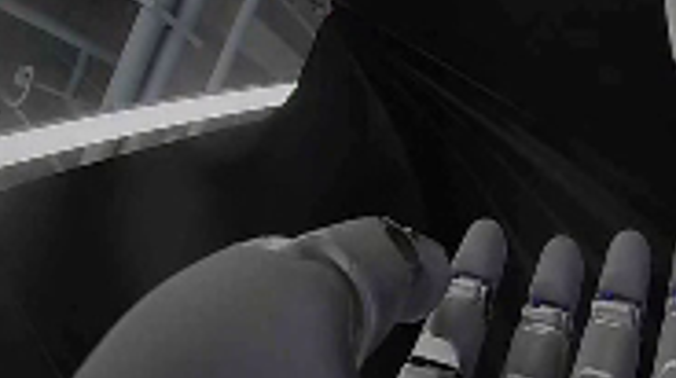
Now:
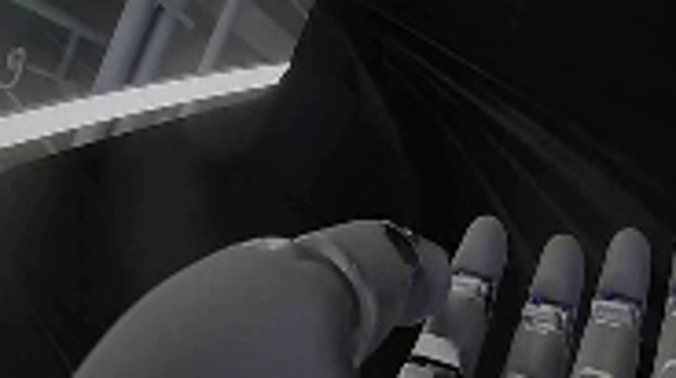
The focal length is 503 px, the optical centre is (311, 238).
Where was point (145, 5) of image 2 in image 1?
[153, 24]
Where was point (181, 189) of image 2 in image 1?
[187, 210]
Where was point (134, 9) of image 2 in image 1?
[142, 28]
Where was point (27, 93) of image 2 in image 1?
[35, 111]
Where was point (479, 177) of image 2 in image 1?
[488, 200]
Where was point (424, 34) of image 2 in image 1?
[432, 55]
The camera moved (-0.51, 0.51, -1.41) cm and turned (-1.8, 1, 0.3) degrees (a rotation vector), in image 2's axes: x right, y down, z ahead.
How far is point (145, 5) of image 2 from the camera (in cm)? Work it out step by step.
Same point in image 1: (153, 24)
Lens distortion: too large to triangulate
Depth: about 240.9 cm
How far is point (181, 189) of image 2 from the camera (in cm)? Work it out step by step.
Same point in image 1: (187, 210)
Lens distortion: too large to triangulate
Depth: about 102.8 cm
